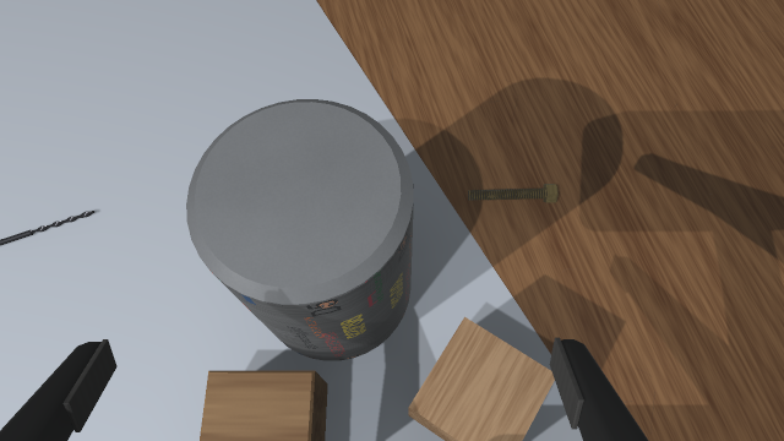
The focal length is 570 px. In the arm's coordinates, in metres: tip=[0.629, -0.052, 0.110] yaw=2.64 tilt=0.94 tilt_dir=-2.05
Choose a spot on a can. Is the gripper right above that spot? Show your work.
Can: pixel (309, 224)
Going straight down, the gripper lands at: (375, 417)
Gap right in the picture: about -0.017 m
Gap up in the picture: about 0.049 m
Picture right, in the arm's axes = (cos(yaw), sin(yaw)) = (cos(2.64), sin(2.64)) = (-0.877, 0.481)
Picture up, in the arm's axes = (-sin(yaw), cos(yaw)) = (-0.481, -0.877)
Move = gap right * picture right + gap up * picture up = -0.017 * (-0.877, 0.481) + 0.049 * (-0.481, -0.877) = (-0.009, -0.051) m
Goal = tip + move = (0.629, -0.052) + (-0.009, -0.051) = (0.620, -0.103) m
Distance to move = sqrt((-0.009)^2 + (-0.051)^2) = 0.052 m
Lined up (within 0.02 m)? 0.052 >= 0.02, so no
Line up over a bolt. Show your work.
Bolt: pixel (512, 194)
Going straight down, the gripper lands at: (375, 417)
Gap right in the picture: about 0.069 m
Gap up in the picture: about 0.109 m
Picture right, in the arm's axes = (cos(yaw), sin(yaw)) = (cos(2.64), sin(2.64)) = (-0.877, 0.481)
Picture up, in the arm's axes = (-sin(yaw), cos(yaw)) = (-0.481, -0.877)
Move = gap right * picture right + gap up * picture up = 0.069 * (-0.877, 0.481) + 0.109 * (-0.481, -0.877) = (-0.113, -0.062) m
Goal = tip + move = (0.629, -0.052) + (-0.113, -0.062) = (0.516, -0.114) m
Distance to move = sqrt((-0.113)^2 + (-0.062)^2) = 0.129 m
Lined up already (within 0.02 m)? 0.129 >= 0.02, so no
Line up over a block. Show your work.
Block: pixel (263, 406)
Going straight down, the gripper lands at: (375, 417)
Gap right in the picture: about -0.042 m
Gap up in the picture: about 0.001 m
Picture right, in the arm's axes = (cos(yaw), sin(yaw)) = (cos(2.64), sin(2.64)) = (-0.877, 0.481)
Picture up, in the arm's axes = (-sin(yaw), cos(yaw)) = (-0.481, -0.877)
Move = gap right * picture right + gap up * picture up = -0.042 * (-0.877, 0.481) + 0.001 * (-0.481, -0.877) = (0.036, -0.021) m
Goal = tip + move = (0.629, -0.052) + (0.036, -0.021) = (0.665, -0.073) m
Distance to move = sqrt(0.036^2 + (-0.021)^2) = 0.042 m
Lined up already (within 0.02 m)? 0.042 >= 0.02, so no
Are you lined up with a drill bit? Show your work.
Drill bit: pixel (44, 228)
Going straight down, the gripper lands at: (375, 417)
Gap right in the picture: about -0.175 m
Gap up in the picture: about 0.094 m
Picture right, in the arm's axes = (cos(yaw), sin(yaw)) = (cos(2.64), sin(2.64)) = (-0.877, 0.481)
Picture up, in the arm's axes = (-sin(yaw), cos(yaw)) = (-0.481, -0.877)
Move = gap right * picture right + gap up * picture up = -0.175 * (-0.877, 0.481) + 0.094 * (-0.481, -0.877) = (0.108, -0.167) m
Goal = tip + move = (0.629, -0.052) + (0.108, -0.167) = (0.737, -0.219) m
Distance to move = sqrt(0.108^2 + (-0.167)^2) = 0.199 m
Lined up (within 0.02 m)? 0.199 >= 0.02, so no
